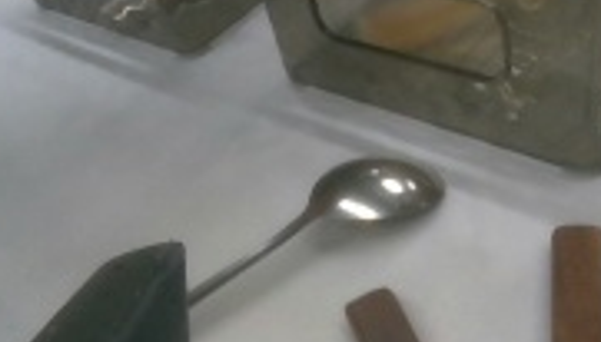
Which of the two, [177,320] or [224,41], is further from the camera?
[224,41]

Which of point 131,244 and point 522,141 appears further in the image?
point 131,244

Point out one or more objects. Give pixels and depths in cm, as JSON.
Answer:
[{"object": "metal spoon", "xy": [366, 197], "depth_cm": 25.3}]

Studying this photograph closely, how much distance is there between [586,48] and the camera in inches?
8.37

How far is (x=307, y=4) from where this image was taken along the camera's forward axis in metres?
0.288

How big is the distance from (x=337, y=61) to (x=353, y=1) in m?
0.032

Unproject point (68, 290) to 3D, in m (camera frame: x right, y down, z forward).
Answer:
(-0.084, 0.044, 0.264)

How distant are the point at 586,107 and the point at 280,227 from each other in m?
0.112

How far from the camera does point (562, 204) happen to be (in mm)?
239

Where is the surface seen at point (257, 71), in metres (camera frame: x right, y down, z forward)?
(-0.019, -0.046, 0.344)

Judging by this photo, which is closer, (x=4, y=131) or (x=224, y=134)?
(x=224, y=134)

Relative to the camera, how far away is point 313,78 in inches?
12.46

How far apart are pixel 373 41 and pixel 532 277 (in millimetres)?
116

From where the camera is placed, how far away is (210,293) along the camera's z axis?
245mm

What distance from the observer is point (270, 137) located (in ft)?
0.999

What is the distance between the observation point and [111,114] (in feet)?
1.135

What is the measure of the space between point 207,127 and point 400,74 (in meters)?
0.091

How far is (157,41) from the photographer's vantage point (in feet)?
1.242
